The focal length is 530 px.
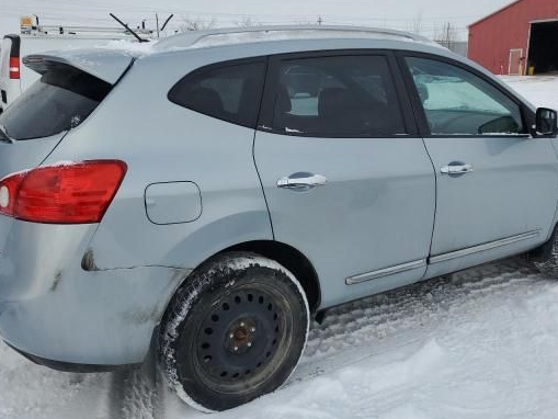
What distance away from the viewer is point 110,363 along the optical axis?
7.60ft

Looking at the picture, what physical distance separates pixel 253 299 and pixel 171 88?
1058mm

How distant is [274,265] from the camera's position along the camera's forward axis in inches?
102

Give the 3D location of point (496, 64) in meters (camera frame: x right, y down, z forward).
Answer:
(15.15, -10.12, 37.21)

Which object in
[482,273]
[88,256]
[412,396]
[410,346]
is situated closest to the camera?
[88,256]

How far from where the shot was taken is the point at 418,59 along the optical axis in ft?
10.5

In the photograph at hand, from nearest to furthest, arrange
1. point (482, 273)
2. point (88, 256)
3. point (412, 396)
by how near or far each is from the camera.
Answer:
point (88, 256) < point (412, 396) < point (482, 273)

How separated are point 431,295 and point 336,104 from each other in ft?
5.71

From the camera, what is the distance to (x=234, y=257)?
2.51 metres

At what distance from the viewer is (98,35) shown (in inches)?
364

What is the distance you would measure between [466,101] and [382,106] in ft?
2.84

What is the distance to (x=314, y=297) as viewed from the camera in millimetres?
2868

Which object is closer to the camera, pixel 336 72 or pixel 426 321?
pixel 336 72

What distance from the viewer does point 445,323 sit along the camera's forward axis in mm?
3420

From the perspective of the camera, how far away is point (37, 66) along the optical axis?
9.04ft

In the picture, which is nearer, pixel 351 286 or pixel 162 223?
pixel 162 223

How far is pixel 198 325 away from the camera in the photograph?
2.42 metres

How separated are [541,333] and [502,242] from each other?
0.63m

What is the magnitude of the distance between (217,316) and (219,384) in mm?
355

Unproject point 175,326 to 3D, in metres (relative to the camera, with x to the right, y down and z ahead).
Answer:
(-0.45, 0.52, 2.36)

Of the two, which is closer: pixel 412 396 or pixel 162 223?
pixel 162 223

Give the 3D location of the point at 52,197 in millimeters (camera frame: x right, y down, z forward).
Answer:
(-885, -44, 2108)

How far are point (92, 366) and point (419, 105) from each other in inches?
87.2
